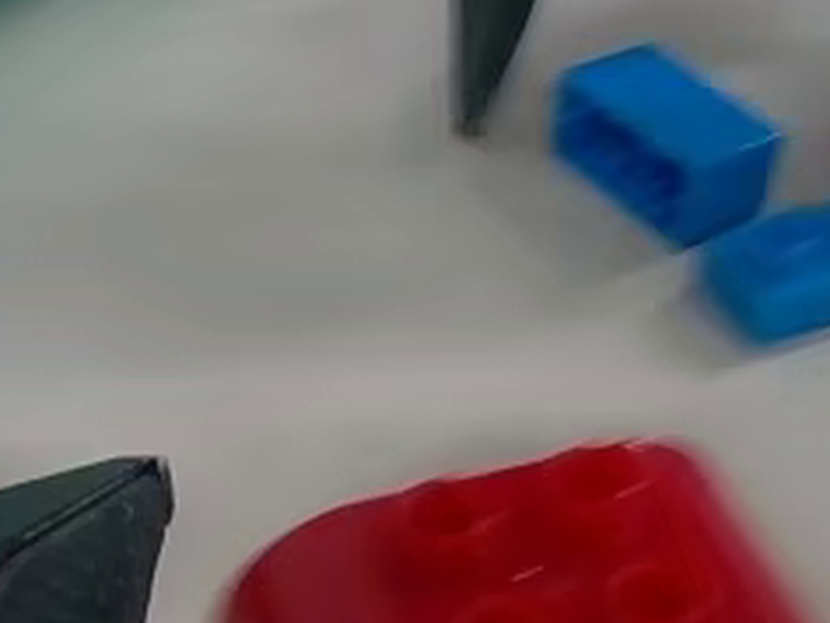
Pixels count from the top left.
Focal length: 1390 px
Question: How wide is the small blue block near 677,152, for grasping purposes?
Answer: 2.3 centimetres

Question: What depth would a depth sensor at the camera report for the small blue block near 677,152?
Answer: 20.5 centimetres

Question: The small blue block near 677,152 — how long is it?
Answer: 3.6 centimetres

